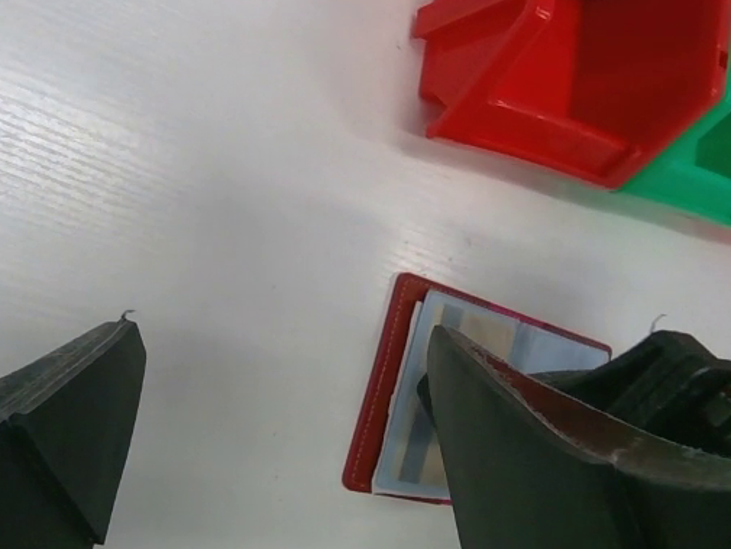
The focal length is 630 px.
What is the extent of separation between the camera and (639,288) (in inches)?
15.77

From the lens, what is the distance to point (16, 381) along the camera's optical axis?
0.320 ft

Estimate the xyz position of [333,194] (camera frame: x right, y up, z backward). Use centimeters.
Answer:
(-1.5, 3.5, -27.9)

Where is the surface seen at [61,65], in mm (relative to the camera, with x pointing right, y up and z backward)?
(-109, 75, -214)

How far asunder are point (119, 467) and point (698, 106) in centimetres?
28.2

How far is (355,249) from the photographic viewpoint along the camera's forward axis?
11.29 inches

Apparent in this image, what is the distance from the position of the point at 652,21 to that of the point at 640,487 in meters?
0.316

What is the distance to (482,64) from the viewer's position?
0.251 metres

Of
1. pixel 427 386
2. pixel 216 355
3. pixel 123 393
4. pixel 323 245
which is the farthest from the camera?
pixel 427 386

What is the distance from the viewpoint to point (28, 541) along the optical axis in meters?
0.087

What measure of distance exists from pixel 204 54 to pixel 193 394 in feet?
0.447

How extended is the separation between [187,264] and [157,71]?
0.075 m

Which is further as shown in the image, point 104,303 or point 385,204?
point 385,204

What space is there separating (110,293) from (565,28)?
10.83 inches

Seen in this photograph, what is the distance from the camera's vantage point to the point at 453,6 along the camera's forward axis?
0.271 metres

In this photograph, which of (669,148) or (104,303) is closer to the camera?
(104,303)

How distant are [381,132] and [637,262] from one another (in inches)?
7.83

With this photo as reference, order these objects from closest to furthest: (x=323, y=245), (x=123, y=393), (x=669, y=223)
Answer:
1. (x=123, y=393)
2. (x=323, y=245)
3. (x=669, y=223)

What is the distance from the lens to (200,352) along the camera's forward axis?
249 mm

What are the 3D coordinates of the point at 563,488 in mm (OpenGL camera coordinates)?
(22, -24, -74)

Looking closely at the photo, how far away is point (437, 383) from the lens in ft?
0.465

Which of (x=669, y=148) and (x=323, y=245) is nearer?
(x=323, y=245)

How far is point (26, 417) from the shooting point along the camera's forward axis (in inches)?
3.37
